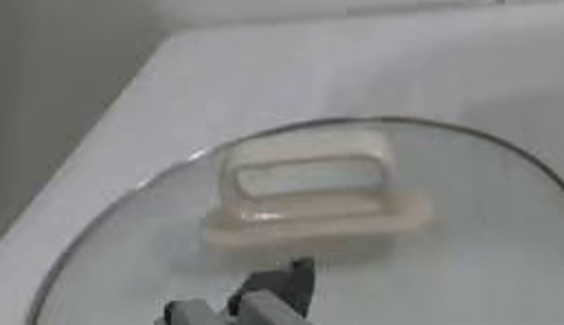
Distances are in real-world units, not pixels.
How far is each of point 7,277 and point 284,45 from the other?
315 millimetres

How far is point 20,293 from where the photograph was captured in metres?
0.411

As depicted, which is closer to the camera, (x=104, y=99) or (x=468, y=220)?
(x=468, y=220)

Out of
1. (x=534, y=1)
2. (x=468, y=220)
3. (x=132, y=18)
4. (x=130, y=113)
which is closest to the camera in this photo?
(x=468, y=220)

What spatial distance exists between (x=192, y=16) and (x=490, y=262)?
18.14 inches

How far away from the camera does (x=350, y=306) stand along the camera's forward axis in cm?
34.8

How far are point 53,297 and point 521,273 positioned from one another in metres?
0.235

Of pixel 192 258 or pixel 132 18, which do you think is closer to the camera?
pixel 192 258

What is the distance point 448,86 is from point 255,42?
207 millimetres

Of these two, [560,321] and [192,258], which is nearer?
[560,321]

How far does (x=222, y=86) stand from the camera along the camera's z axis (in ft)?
1.953

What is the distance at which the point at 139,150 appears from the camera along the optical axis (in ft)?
1.722

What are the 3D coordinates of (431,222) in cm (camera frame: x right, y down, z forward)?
(8.1, 3.3, 38.7)

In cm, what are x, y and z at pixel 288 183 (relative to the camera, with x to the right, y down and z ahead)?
(0.5, 1.0, 36.6)

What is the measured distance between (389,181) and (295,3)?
391mm

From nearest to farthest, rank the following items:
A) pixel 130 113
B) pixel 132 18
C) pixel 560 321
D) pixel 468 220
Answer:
pixel 560 321
pixel 468 220
pixel 130 113
pixel 132 18

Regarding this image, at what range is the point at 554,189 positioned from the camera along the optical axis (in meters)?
0.391

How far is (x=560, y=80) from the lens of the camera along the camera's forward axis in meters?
0.510

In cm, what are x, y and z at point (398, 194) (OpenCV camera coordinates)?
(5.9, 1.6, 36.1)

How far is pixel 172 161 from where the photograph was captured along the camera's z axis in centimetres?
50.4

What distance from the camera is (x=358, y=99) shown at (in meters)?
0.536

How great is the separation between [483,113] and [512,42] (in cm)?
12.3

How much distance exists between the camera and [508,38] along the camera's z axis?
0.588 meters
